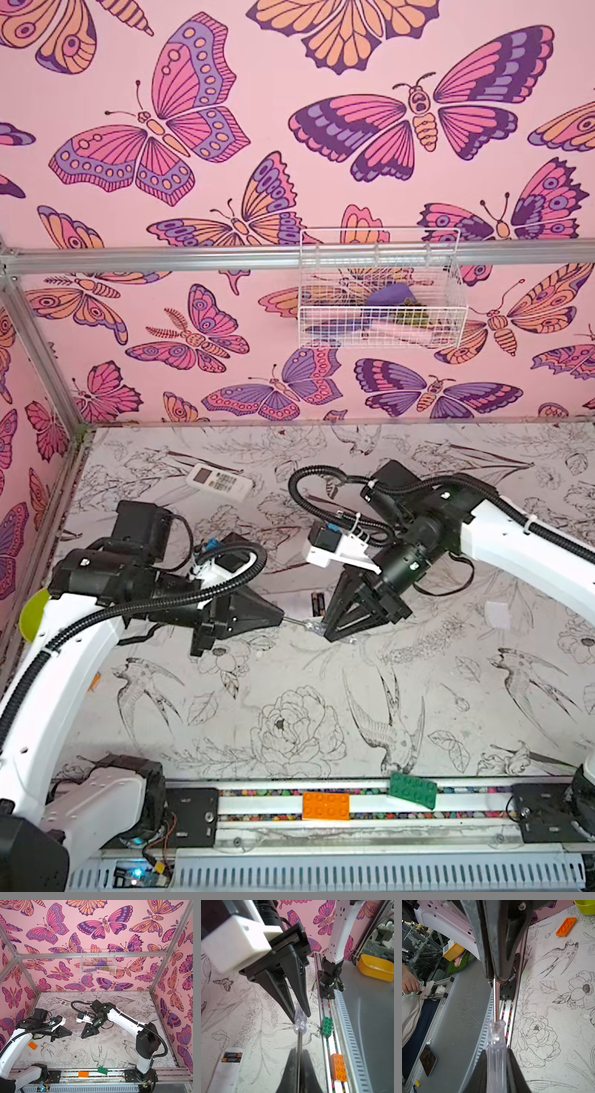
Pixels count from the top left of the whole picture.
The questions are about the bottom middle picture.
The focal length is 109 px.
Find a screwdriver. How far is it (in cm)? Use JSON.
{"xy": [300, 1023], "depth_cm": 12.9}
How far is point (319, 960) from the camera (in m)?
0.73
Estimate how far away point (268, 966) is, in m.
0.14
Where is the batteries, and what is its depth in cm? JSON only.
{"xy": [231, 1057], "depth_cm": 28.6}
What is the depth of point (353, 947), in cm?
75.3
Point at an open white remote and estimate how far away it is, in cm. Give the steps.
Position in the image: (227, 1072)
Edge pixels: (216, 1067), (239, 1075)
Size in pixels = sqrt((239 - 216)^2 + (1075 - 1067)^2) = 24 px
True size: about 5.9 cm
Depth = focal length * true size / size in pixels = 109 * 5.9 / 24 = 26.8 cm
